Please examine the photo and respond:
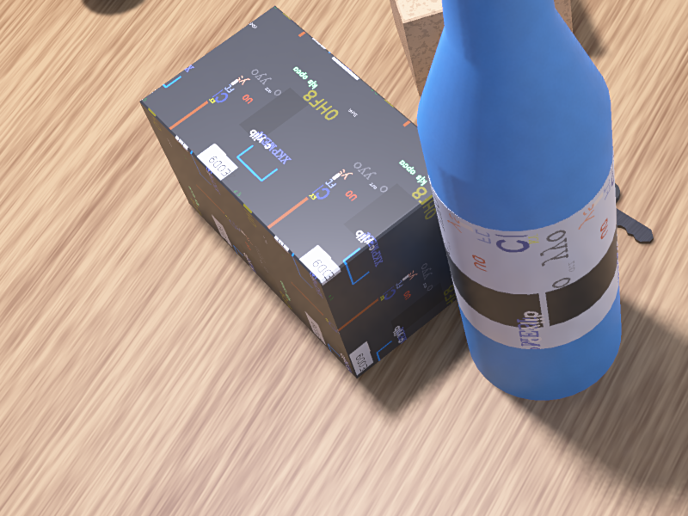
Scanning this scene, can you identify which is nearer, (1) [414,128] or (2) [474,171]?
(2) [474,171]

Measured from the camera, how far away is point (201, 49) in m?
0.66

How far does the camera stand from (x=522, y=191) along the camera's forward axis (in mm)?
408

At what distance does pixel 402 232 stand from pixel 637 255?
11.0cm

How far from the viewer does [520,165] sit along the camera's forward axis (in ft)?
1.32

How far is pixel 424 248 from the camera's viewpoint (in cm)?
51.1

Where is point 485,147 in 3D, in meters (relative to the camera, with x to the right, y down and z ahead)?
(0.042, -0.032, 0.401)

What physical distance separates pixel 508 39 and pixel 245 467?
225mm

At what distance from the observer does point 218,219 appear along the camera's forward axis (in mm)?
569

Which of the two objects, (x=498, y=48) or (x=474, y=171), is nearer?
(x=498, y=48)

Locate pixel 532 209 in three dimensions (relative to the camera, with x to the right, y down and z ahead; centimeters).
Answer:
(5.8, -1.5, 41.6)

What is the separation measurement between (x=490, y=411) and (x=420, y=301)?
0.05 metres

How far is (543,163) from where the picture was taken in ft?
1.32

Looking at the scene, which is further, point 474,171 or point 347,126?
point 347,126

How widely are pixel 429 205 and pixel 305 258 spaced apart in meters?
0.05

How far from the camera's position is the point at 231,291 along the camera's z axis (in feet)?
1.89

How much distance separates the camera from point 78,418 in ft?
1.82
